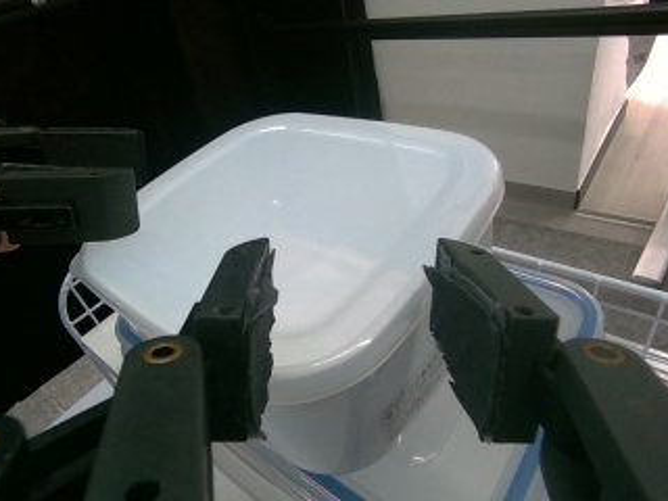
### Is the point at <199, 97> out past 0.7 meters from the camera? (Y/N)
Y

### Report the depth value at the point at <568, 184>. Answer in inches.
63.1 inches

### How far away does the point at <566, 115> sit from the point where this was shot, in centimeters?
145.3 centimeters

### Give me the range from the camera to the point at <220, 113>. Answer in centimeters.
146.4 centimeters

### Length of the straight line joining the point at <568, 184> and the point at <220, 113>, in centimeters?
121.2 centimeters

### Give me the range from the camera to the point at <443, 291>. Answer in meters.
0.100 meters

